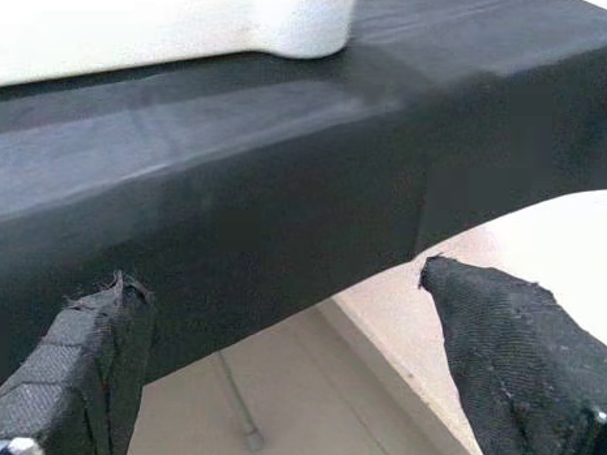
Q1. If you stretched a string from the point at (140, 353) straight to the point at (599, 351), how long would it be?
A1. 7.2 centimetres

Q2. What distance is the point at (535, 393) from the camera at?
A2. 7.2 centimetres

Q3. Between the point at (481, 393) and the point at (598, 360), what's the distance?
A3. 2.1 centimetres

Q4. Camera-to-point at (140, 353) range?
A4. 9.3 centimetres

